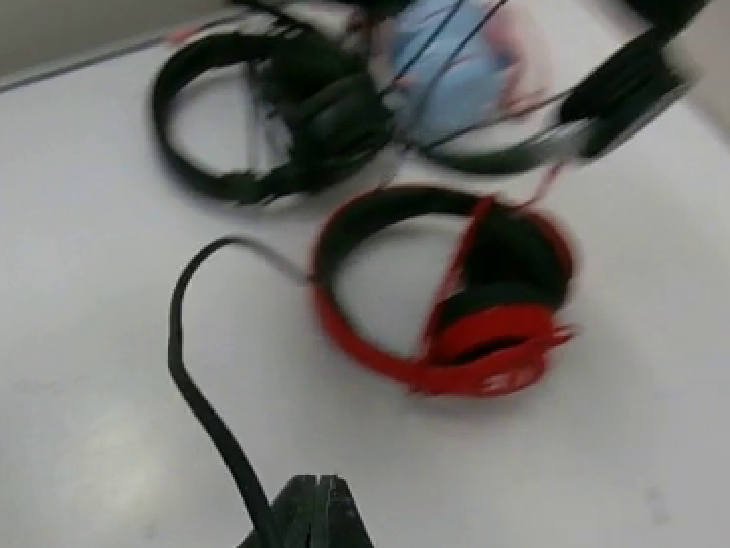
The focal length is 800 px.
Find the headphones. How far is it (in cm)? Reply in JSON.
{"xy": [494, 330], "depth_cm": 49.9}
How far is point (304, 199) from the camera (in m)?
0.629
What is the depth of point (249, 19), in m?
0.673
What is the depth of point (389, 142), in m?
0.625
